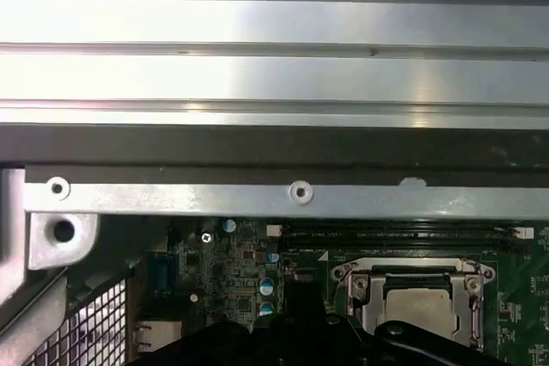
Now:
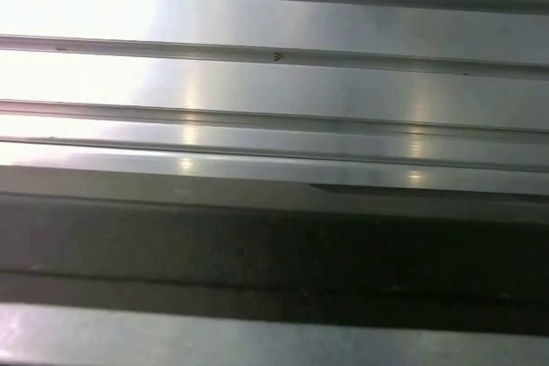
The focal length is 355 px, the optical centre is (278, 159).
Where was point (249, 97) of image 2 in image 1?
[352, 88]
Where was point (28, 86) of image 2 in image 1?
[156, 86]
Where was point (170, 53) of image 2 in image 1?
[281, 52]
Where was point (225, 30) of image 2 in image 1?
[329, 30]
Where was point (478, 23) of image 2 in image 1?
[546, 16]
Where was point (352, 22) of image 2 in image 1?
[438, 20]
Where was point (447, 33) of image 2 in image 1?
[520, 26]
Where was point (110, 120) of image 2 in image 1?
[231, 114]
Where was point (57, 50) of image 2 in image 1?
[179, 53]
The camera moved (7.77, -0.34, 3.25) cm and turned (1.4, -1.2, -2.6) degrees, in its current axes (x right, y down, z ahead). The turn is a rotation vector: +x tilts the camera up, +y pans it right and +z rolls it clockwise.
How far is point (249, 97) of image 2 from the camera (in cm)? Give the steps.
In image 1: (352, 88)
Lens distortion: small
Without the rotation = (352, 88) rotated by (-1.4, 1.2, 2.6) degrees = (362, 100)
Shift in x = 362 − 249 = 113 px
Pixels from centre = 362 − 278 = 84 px
Depth = (focal length × move right − pixels from centre × move ahead) / shift = (355 × 7.77 − 84 × 3.25) / 113 = (2758.35 − 273) / 113 = 2485.35 / 113 = 22.0 cm
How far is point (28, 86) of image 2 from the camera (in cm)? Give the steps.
In image 1: (156, 86)
Lens distortion: small
Without the rotation = (156, 86) rotated by (-1.4, 1.2, 2.6) degrees = (168, 90)
Shift in x = 168 − 28 = 140 px
Pixels from centre = 168 − 278 = -110 px
Depth = (focal length × move right − pixels from centre × move ahead) / shift = (355 × 7.77 − (-110) × 3.25) / 140 = (2758.35 − (-357.5)) / 140 = 3115.85 / 140 = 22.3 cm
